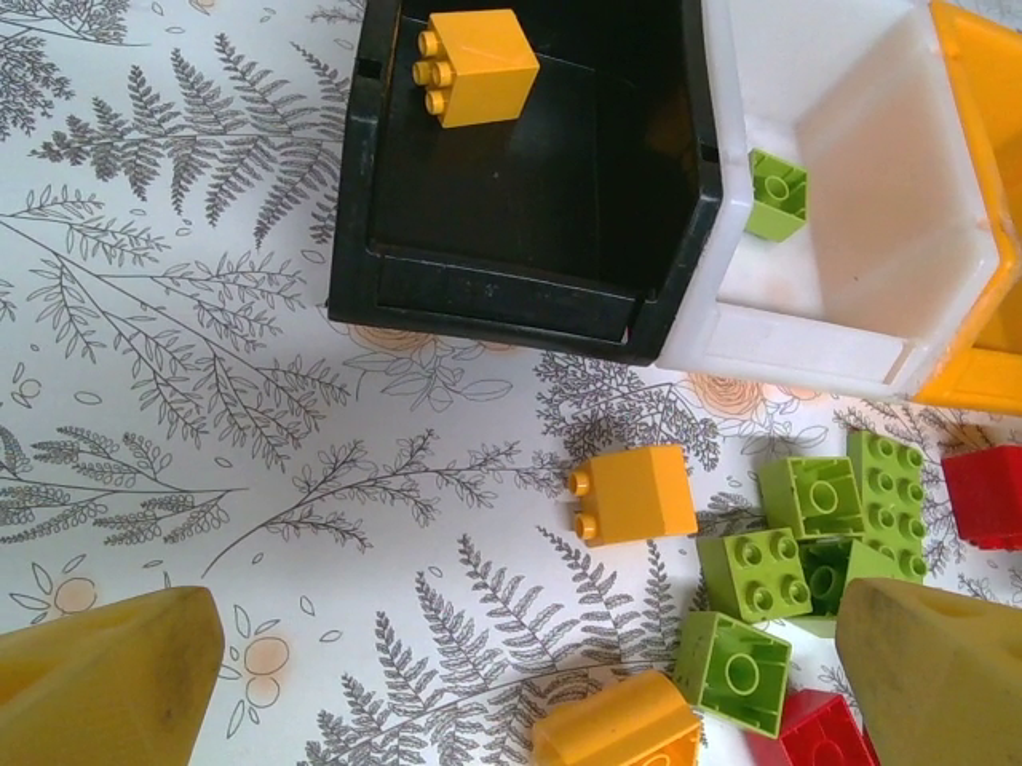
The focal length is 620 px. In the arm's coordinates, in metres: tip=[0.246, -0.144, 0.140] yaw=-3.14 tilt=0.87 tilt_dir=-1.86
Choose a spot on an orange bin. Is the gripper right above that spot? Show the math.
Orange bin: pixel (978, 375)
Spot straight below the gripper: (405, 621)
Gap right in the picture ≈ 0.232 m
Gap up in the picture ≈ 0.097 m
Picture right, in the arm's axes = (cos(yaw), sin(yaw)) = (cos(-3.14), sin(-3.14)) = (-1.000, -0.002)
Picture up, in the arm's axes = (-sin(yaw), cos(yaw)) = (0.002, -1.000)
Move = gap right × picture right + gap up × picture up = 0.232 × (-1.000, -0.002) + 0.097 × (0.002, -1.000) = (-0.232, -0.097) m
New position = tip + move = (0.246, -0.144) + (-0.232, -0.097) = (0.014, -0.241) m
Distance to move = √((-0.232)² + (-0.097)²) = 0.251 m
Lined up (within 0.02 m)? 0.251 ≥ 0.02, so no
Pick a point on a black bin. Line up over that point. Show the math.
Black bin: pixel (548, 230)
Spot straight below the gripper: (405, 621)
Gap right in the picture ≈ 0.052 m
Gap up in the picture ≈ 0.160 m
Picture right, in the arm's axes = (cos(yaw), sin(yaw)) = (cos(-3.14), sin(-3.14)) = (-1.000, -0.002)
Picture up, in the arm's axes = (-sin(yaw), cos(yaw)) = (0.002, -1.000)
Move = gap right × picture right + gap up × picture up = 0.052 × (-1.000, -0.002) + 0.160 × (0.002, -1.000) = (-0.052, -0.160) m
New position = tip + move = (0.246, -0.144) + (-0.052, -0.160) = (0.194, -0.304) m
Distance to move = √((-0.052)² + (-0.160)²) = 0.168 m
Lined up to begin with (within 0.02 m)? 0.168 ≥ 0.02, so no
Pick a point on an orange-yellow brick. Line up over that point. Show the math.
Orange-yellow brick: pixel (476, 71)
Spot straight below the gripper: (405, 621)
Gap right in the picture ≈ 0.011 m
Gap up in the picture ≈ 0.207 m
Picture right, in the arm's axes = (cos(yaw), sin(yaw)) = (cos(-3.14), sin(-3.14)) = (-1.000, -0.002)
Picture up, in the arm's axes = (-sin(yaw), cos(yaw)) = (0.002, -1.000)
Move = gap right × picture right + gap up × picture up = 0.011 × (-1.000, -0.002) + 0.207 × (0.002, -1.000) = (-0.011, -0.207) m
New position = tip + move = (0.246, -0.144) + (-0.011, -0.207) = (0.235, -0.351) m
Distance to move = √((-0.011)² + (-0.207)²) = 0.207 m
Lined up to begin with (within 0.02 m)? 0.207 ≥ 0.02, so no
